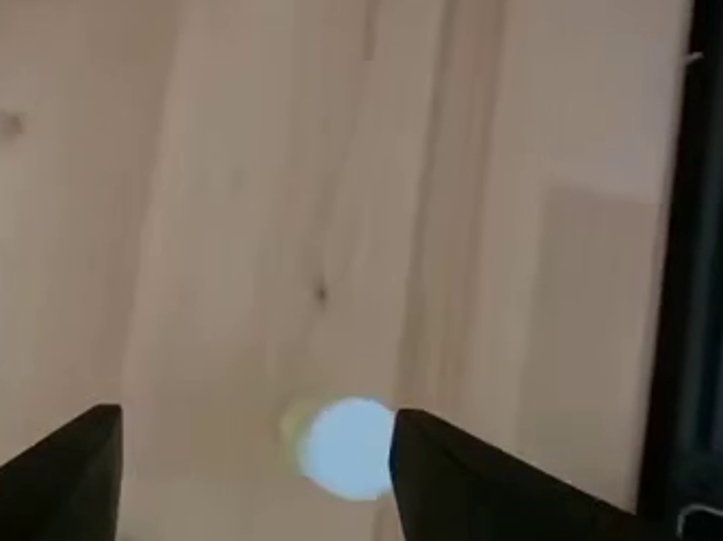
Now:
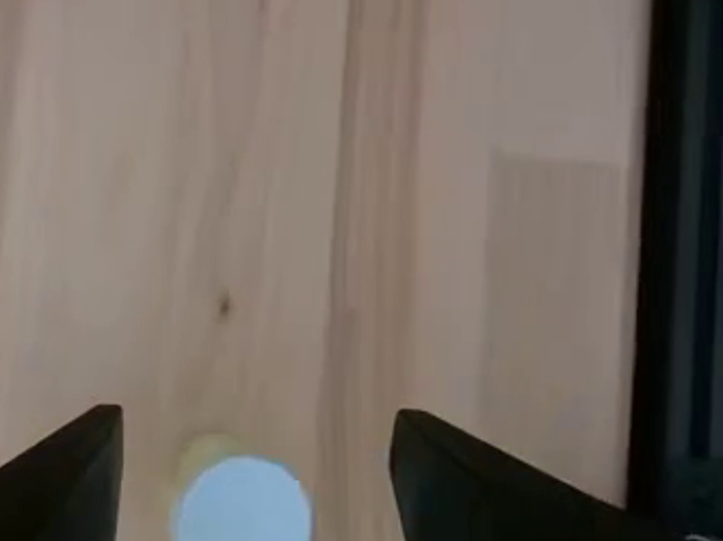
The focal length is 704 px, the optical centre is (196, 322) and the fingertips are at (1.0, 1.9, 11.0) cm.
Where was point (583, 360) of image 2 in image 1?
[609, 365]
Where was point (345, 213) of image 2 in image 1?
[424, 225]
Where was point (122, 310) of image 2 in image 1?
[238, 291]
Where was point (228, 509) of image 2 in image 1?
[348, 439]
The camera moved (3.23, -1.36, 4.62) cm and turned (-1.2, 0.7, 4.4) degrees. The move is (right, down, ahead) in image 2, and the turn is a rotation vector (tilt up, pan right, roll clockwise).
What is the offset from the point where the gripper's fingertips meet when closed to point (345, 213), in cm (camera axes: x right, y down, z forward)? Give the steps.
Match in image 1: (424, 225)
Lens distortion: small
Without the rotation = (424, 225) rotated by (1.2, -0.7, -4.4) degrees = (407, 193)
Disparity in x = 407 - 345 = 62 px
Pixels from centre = 407 - 196 = 211 px
Depth = (focal length × move right - pixels from centre × move ahead) / disparity = (704 × 3.23 - 211 × 4.62) / 62 = (2273.92 - 974.82) / 62 = 1299.1 / 62 = 21.0 cm
Right of the camera = (x - centre x) × depth / focal length = (345 - 196) × 21.0 / 704 = 4.4 cm
Down from the camera = (y - centre y) × depth / focal length = (213 - 322) × 21.0 / 704 = -3.3 cm
From the fingertips = (right, down, depth) - fingertips = (4.4, -3.3, 21.0) - (1.0, 1.9, 11.0) = (3.4, -5.2, 10.0) cm
Is that point where the fingertips would close? no
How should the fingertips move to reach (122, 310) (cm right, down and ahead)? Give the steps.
Match in image 1: (238, 291)
Lens distortion: small
Without the rotation = (238, 291) rotated by (1.2, -0.7, -4.4) degrees = (226, 273)
Disparity in x = 226 - 122 = 104 px
Pixels from centre = 226 - 196 = 30 px
Depth = (focal length × move right - pixels from centre × move ahead) / disparity = (704 × 3.23 - 30 × 4.62) / 104 = (2273.92 - 138.6) / 104 = 2135.32 / 104 = 20.5 cm
Right of the camera = (x - centre x) × depth / focal length = (122 - 196) × 20.5 / 704 = -2.2 cm
Down from the camera = (y - centre y) × depth / focal length = (310 - 322) × 20.5 / 704 = -0.3 cm
From the fingertips = (right, down, depth) - fingertips = (-2.2, -0.3, 20.5) - (1.0, 1.9, 11.0) = (-3.2, -2.2, 9.5) cm
Is that point where the fingertips would close? no
